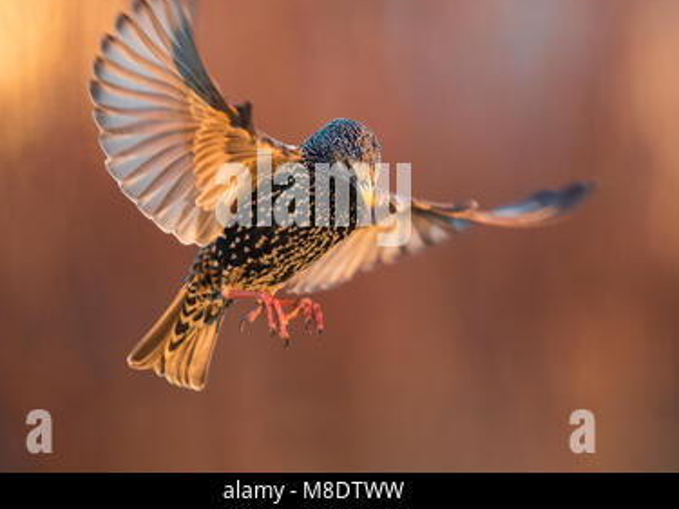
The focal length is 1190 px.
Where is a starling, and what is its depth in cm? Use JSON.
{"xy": [189, 189], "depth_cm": 56.6}
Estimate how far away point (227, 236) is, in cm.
59.0
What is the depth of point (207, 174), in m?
0.569
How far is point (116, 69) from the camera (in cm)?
53.6
